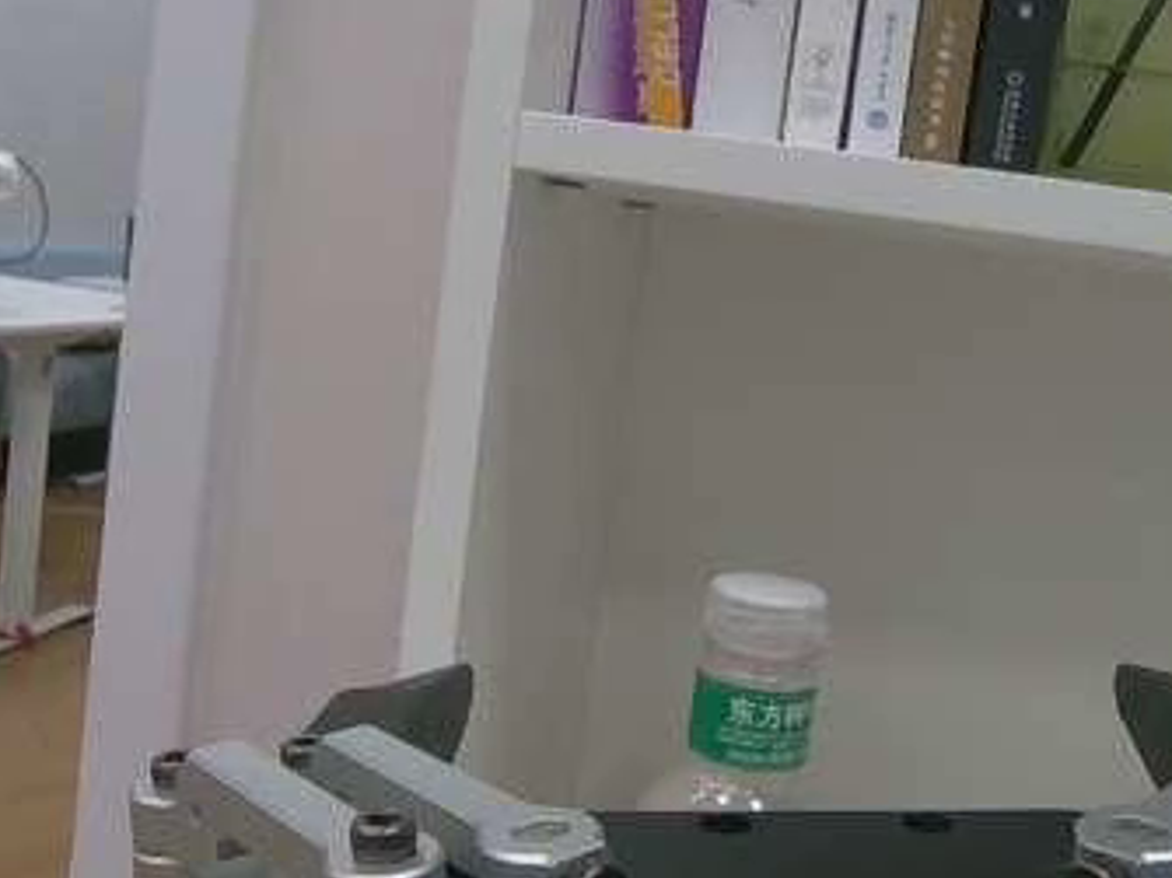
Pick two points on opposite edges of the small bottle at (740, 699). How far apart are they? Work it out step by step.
Physical size ~ 4.0 cm
Edges: (693, 685), (810, 721)
Apparent size = sqrt((810 - 693)**2 + (721 - 685)**2) = 122 px
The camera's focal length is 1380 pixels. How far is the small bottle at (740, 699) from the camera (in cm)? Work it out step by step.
Distance = focal length * physical size / apparent size = 1380 * 4.0 / 122 = 45.2 cm
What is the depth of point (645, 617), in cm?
66.6
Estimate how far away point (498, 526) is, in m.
0.46
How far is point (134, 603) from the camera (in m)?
0.70
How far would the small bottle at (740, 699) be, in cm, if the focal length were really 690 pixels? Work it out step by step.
Distance = focal length * physical size / apparent size = 690 * 4.0 / 122 = 22.6 cm
